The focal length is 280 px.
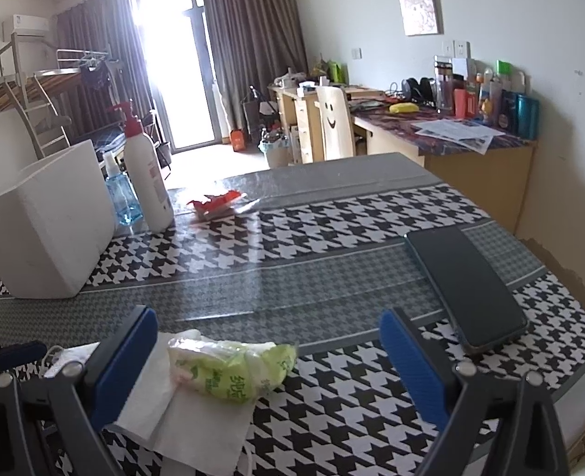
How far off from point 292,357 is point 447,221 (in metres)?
0.275

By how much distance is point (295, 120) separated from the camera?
2.520m

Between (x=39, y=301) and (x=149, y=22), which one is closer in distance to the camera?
(x=39, y=301)

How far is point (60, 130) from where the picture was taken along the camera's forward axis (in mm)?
1487

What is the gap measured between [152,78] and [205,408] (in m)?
4.043

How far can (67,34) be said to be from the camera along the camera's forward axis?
2.169m

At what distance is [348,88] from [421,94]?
1.053 m

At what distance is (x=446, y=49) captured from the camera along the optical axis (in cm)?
95.8

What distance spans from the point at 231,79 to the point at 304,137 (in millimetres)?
1982

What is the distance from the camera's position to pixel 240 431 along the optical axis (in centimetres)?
15.7

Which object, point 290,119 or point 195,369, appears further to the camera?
point 290,119

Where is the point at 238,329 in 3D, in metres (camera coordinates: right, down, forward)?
(-0.046, 0.081, 0.236)

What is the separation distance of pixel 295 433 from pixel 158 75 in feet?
13.582

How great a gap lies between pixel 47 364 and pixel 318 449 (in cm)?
27.5

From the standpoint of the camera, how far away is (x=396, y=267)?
28.0cm

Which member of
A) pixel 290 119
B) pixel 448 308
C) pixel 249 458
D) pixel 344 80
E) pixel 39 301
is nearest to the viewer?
pixel 249 458

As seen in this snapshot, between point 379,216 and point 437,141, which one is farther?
point 437,141

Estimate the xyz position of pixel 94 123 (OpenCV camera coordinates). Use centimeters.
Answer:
(-276.1, -160.8, 300.8)

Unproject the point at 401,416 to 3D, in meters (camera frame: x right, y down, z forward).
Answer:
(0.077, 0.121, 0.154)

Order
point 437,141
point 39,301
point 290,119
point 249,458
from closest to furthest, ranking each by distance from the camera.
point 249,458 < point 39,301 < point 437,141 < point 290,119

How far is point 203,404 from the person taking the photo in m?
0.162

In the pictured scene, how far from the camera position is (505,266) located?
25.1 cm

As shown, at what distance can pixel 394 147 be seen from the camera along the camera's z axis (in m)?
0.743
